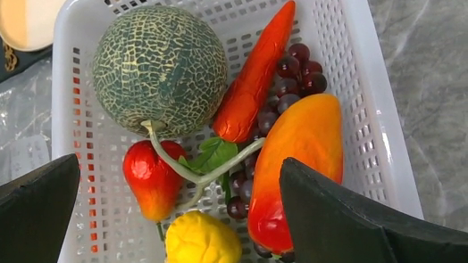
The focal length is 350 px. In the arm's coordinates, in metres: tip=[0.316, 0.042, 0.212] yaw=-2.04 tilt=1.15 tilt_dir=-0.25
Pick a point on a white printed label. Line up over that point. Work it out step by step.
White printed label: pixel (28, 152)
Going straight down, the gripper lands at: (250, 178)
Offset right in the picture ≈ -0.335 m
Offset up in the picture ≈ 0.049 m
Picture right, in the arm's axes = (cos(yaw), sin(yaw)) = (cos(-2.04), sin(-2.04)) = (-0.452, -0.892)
Picture up, in the arm's axes = (-sin(yaw), cos(yaw)) = (0.892, -0.452)
Move = offset right · picture right + offset up · picture up = -0.335 · (-0.452, -0.892) + 0.049 · (0.892, -0.452) = (0.195, 0.277) m
Goal = tip + move = (0.316, 0.042) + (0.195, 0.277) = (0.511, 0.319) m
Length of the move = √(0.195² + 0.277²) = 0.339 m
Lined up already (within 0.02 m)? 0.339 ≥ 0.02, so no
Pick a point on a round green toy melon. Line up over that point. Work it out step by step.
Round green toy melon: pixel (159, 67)
Going straight down, the gripper lands at: (250, 178)
Offset right in the picture ≈ -0.058 m
Offset up in the picture ≈ 0.082 m
Picture right, in the arm's axes = (cos(yaw), sin(yaw)) = (cos(-2.04), sin(-2.04)) = (-0.452, -0.892)
Picture up, in the arm's axes = (-sin(yaw), cos(yaw)) = (0.892, -0.452)
Move = offset right · picture right + offset up · picture up = -0.058 · (-0.452, -0.892) + 0.082 · (0.892, -0.452) = (0.099, 0.015) m
Goal = tip + move = (0.316, 0.042) + (0.099, 0.015) = (0.415, 0.057) m
Length of the move = √(0.099² + 0.015²) = 0.100 m
Lined up already (within 0.02 m)? 0.100 ≥ 0.02, so no
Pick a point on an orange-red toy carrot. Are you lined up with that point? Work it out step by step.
Orange-red toy carrot: pixel (246, 95)
Going straight down, the gripper lands at: (250, 178)
Offset right in the picture ≈ -0.017 m
Offset up in the picture ≈ 0.076 m
Picture right, in the arm's axes = (cos(yaw), sin(yaw)) = (cos(-2.04), sin(-2.04)) = (-0.452, -0.892)
Picture up, in the arm's axes = (-sin(yaw), cos(yaw)) = (0.892, -0.452)
Move = offset right · picture right + offset up · picture up = -0.017 · (-0.452, -0.892) + 0.076 · (0.892, -0.452) = (0.075, -0.019) m
Goal = tip + move = (0.316, 0.042) + (0.075, -0.019) = (0.391, 0.023) m
Length of the move = √(0.075² + (-0.019)²) = 0.077 m
Lined up (within 0.02 m)? 0.077 ≥ 0.02, so no
